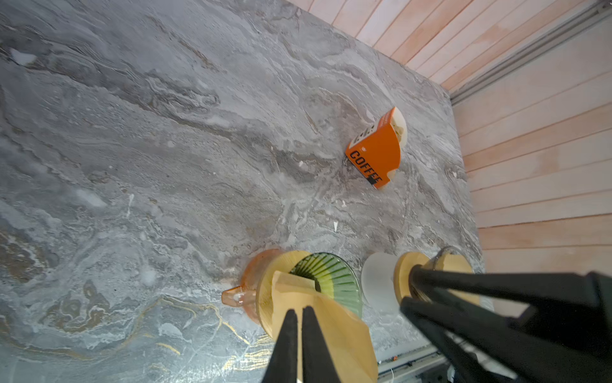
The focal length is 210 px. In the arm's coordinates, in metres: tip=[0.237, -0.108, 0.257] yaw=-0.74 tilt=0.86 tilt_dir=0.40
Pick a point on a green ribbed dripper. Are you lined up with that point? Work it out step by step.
Green ribbed dripper: pixel (324, 267)
Spot straight below the gripper: (220, 284)
Gap right in the image ≈ 0.092 m
Gap up in the image ≈ 0.021 m
Image right, in the arm's axes = (cos(yaw), sin(yaw)) = (cos(-0.74), sin(-0.74)) = (0.738, -0.674)
Image up, in the arm's axes = (-sin(yaw), cos(yaw)) = (0.674, 0.738)
Move = gap right × image right + gap up × image up = 0.092 × (0.738, -0.674) + 0.021 × (0.674, 0.738) = (0.082, -0.047) m
Target = tip + move = (0.237, -0.108) + (0.082, -0.047) = (0.319, -0.155) m
Distance to move = √(0.082² + (-0.047)²) = 0.095 m
Lined up (within 0.02 m)? 0.095 ≥ 0.02, so no
